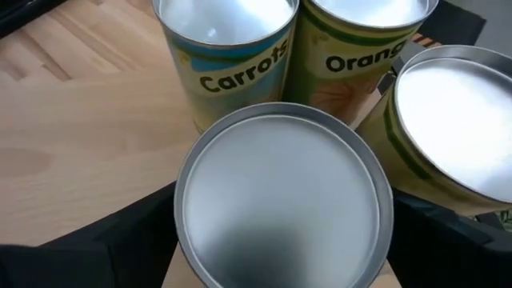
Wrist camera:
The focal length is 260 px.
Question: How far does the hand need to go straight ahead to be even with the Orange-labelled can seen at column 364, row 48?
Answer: about 4.0 centimeters

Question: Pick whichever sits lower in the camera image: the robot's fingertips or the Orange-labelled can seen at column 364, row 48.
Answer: the robot's fingertips

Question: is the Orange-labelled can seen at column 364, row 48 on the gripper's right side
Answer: yep

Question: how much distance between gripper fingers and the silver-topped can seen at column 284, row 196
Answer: about 2.5 centimeters

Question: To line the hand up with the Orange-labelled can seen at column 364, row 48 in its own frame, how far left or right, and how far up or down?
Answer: 4.4 centimeters right, then 5.6 centimeters up

